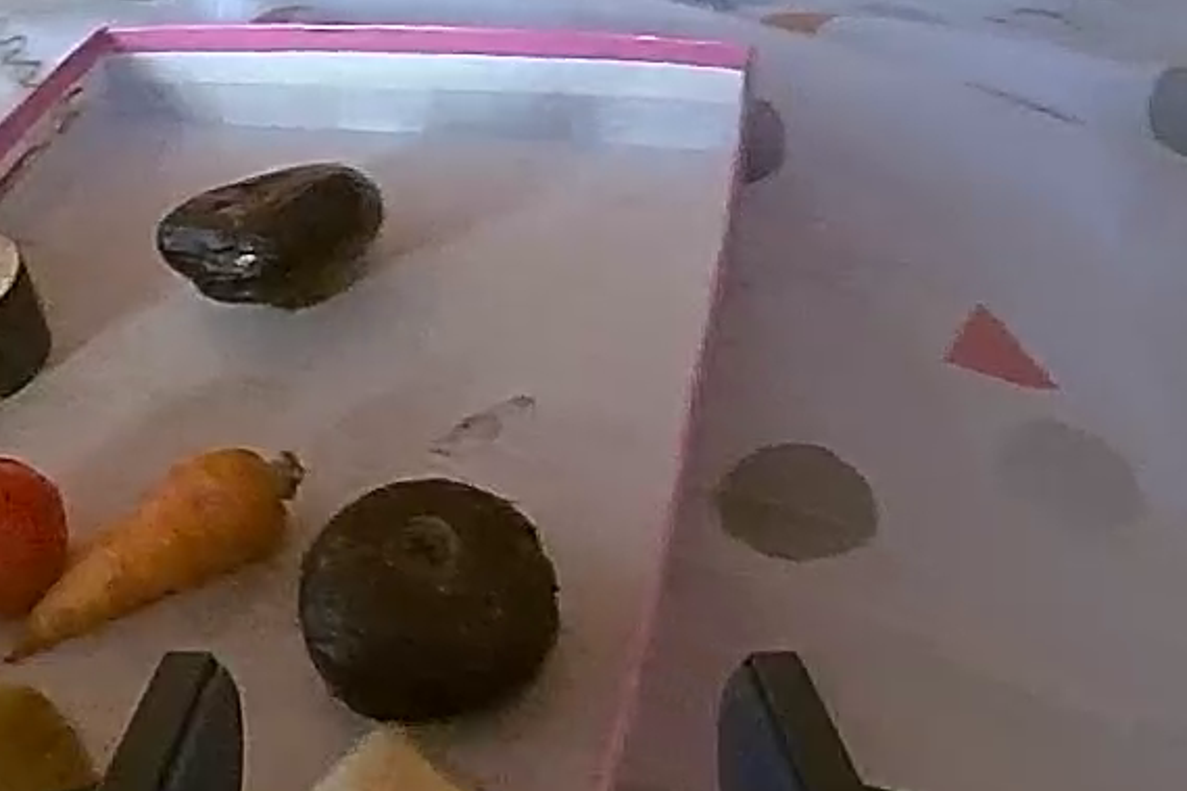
[request] Quick one: is the dark round fruit located at (428, 600) under 3 inches wide? (yes/no)
[reply] Yes
[request] Tell me the distance between the camera and the carrot located at (209, 516). Answer in a sentence.
[reply] In camera coordinates, the carrot located at (209, 516) has a depth of 8.6 inches.
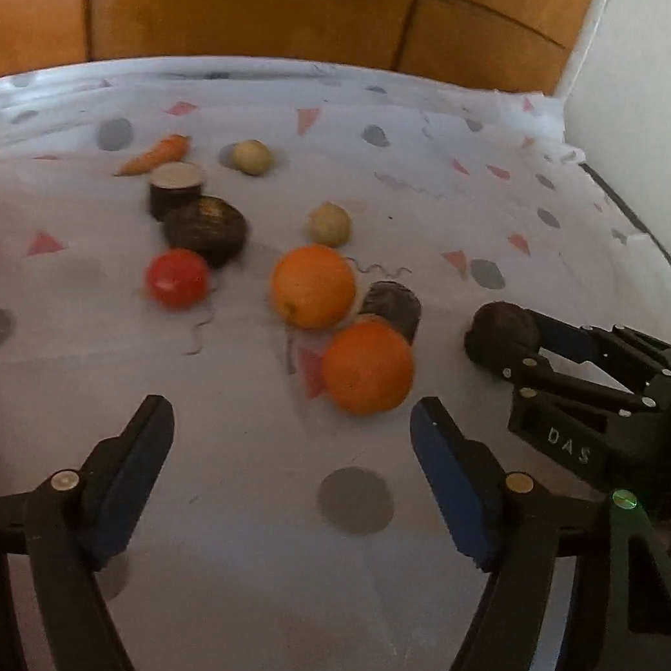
[request] Quick one: is the small orange fruit located at (314, 282) under 2 inches wide? (yes/no)
[reply] Yes
[request] Tell me the distance between the camera and the small orange fruit located at (314, 282). Answer in a sentence.
[reply] In camera coordinates, the small orange fruit located at (314, 282) has a depth of 6.9 inches.
